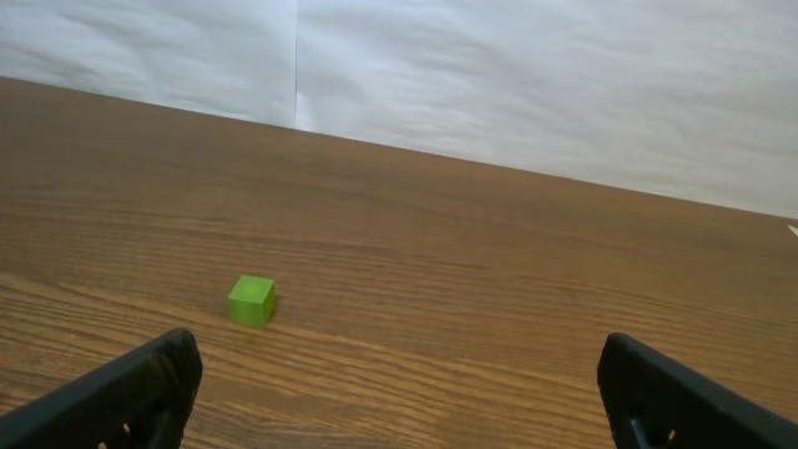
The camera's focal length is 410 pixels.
width of the green cube in scene (millimetres): 32
the green cube camera distance (millimetres): 304
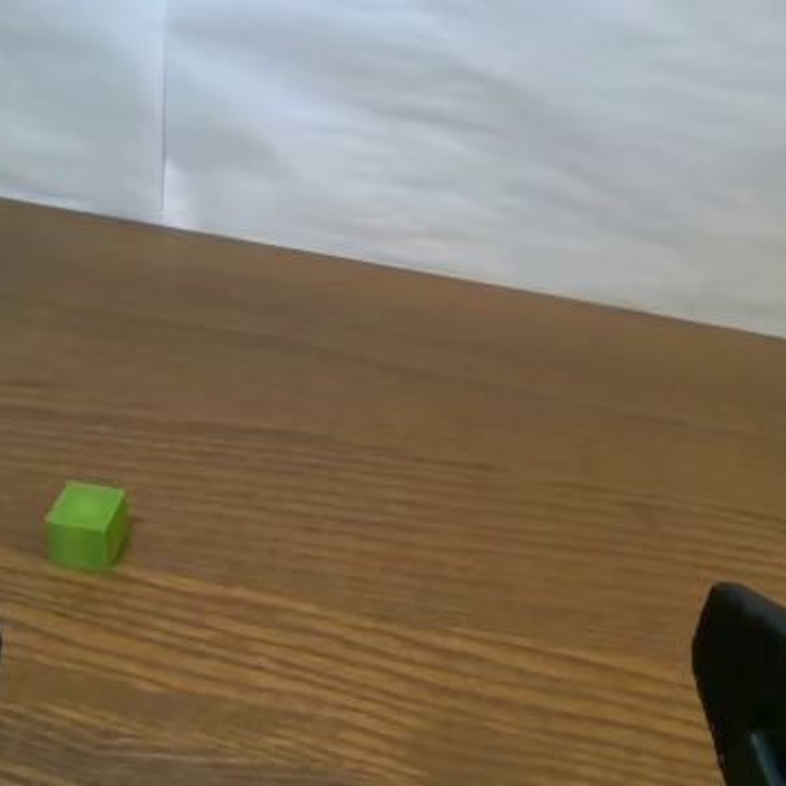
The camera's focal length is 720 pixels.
the green cube camera distance (millimetres): 306
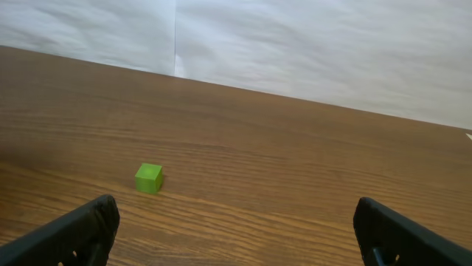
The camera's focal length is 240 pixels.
the green cube camera distance (millimetres): 312
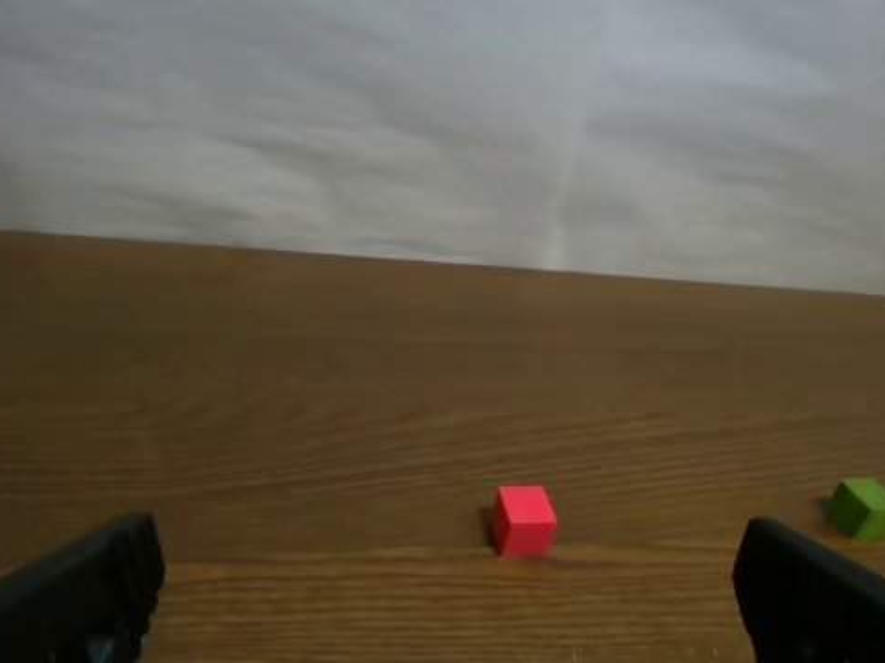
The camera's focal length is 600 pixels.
the green cube @ (865,512) camera distance (millimetres): 364
